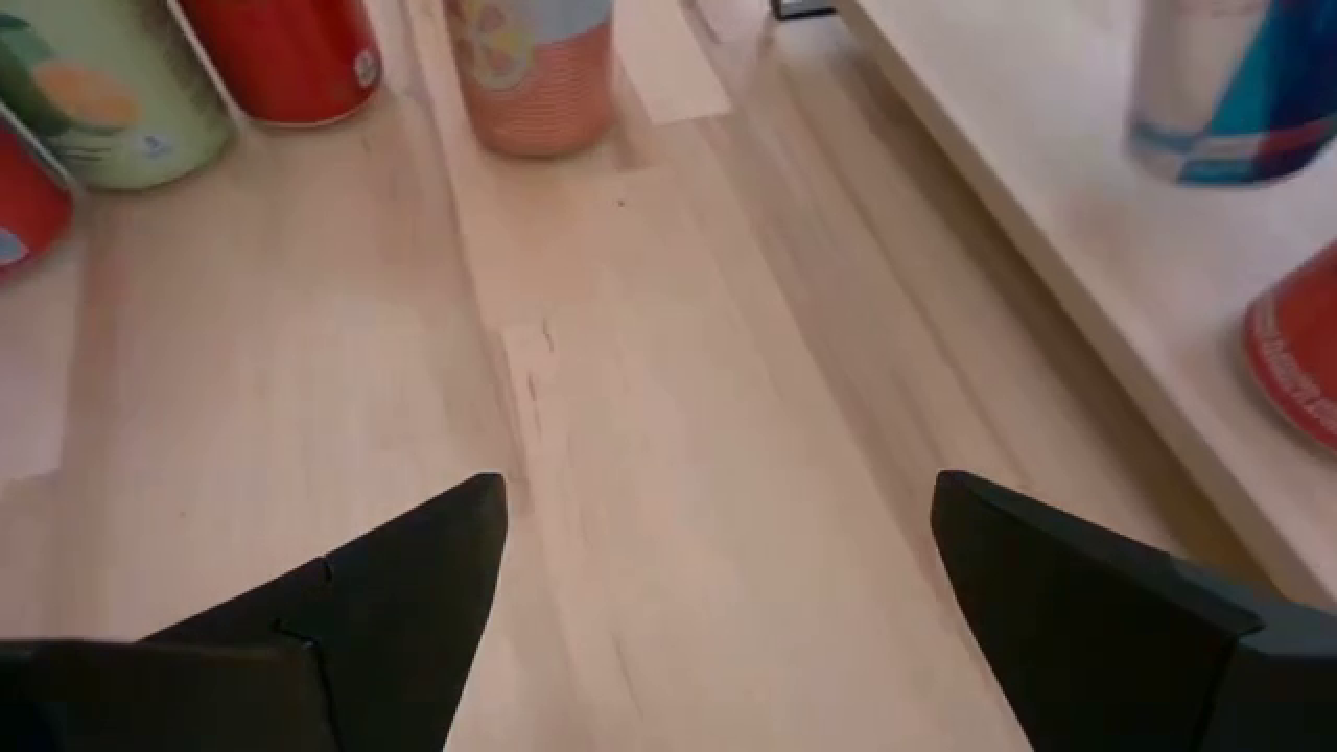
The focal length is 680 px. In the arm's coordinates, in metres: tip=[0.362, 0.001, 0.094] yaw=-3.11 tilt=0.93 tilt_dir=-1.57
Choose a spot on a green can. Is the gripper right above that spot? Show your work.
Green can: at (109, 90)
Where the gripper would land: (682, 637)
Error right in the picture ≈ -0.202 m
Error up in the picture ≈ 0.168 m
Picture right, in the arm's axes = (cos(yaw), sin(yaw)) = (cos(-3.11), sin(-3.11)) = (-1.000, -0.032)
Picture up, in the arm's axes = (-sin(yaw), cos(yaw)) = (0.032, -1.000)
Move = error right × picture right + error up × picture up = -0.202 × (-1.000, -0.032) + 0.168 × (0.032, -1.000) = (0.207, -0.162) m
Goal = tip + move = (0.362, 0.001) + (0.207, -0.162) = (0.569, -0.161) m
Distance to move = √(0.207² + (-0.162)²) = 0.263 m
Lined up (within 0.02 m)? 0.263 ≥ 0.02, so no
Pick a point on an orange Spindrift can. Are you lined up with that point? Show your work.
Orange Spindrift can: at (531, 42)
Where the gripper would land: (682, 637)
Error right in the picture ≈ -0.057 m
Error up in the picture ≈ 0.193 m
Picture right, in the arm's axes = (cos(yaw), sin(yaw)) = (cos(-3.11), sin(-3.11)) = (-1.000, -0.032)
Picture up, in the arm's axes = (-sin(yaw), cos(yaw)) = (0.032, -1.000)
Move = error right × picture right + error up × picture up = -0.057 × (-1.000, -0.032) + 0.193 × (0.032, -1.000) = (0.063, -0.191) m
Goal = tip + move = (0.362, 0.001) + (0.063, -0.191) = (0.425, -0.190) m
Distance to move = √(0.063² + (-0.191)²) = 0.201 m
Lined up (within 0.02 m)? 0.201 ≥ 0.02, so no
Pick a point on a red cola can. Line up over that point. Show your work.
Red cola can: at (295, 53)
Where the gripper would land: (682, 637)
Error right in the picture ≈ -0.153 m
Error up in the picture ≈ 0.207 m
Picture right, in the arm's axes = (cos(yaw), sin(yaw)) = (cos(-3.11), sin(-3.11)) = (-1.000, -0.032)
Picture up, in the arm's axes = (-sin(yaw), cos(yaw)) = (0.032, -1.000)
Move = error right × picture right + error up × picture up = -0.153 × (-1.000, -0.032) + 0.207 × (0.032, -1.000) = (0.160, -0.202) m
Goal = tip + move = (0.362, 0.001) + (0.160, -0.202) = (0.522, -0.201) m
Distance to move = √(0.160² + (-0.202)²) = 0.258 m
Lined up already (within 0.02 m)? 0.258 ≥ 0.02, so no
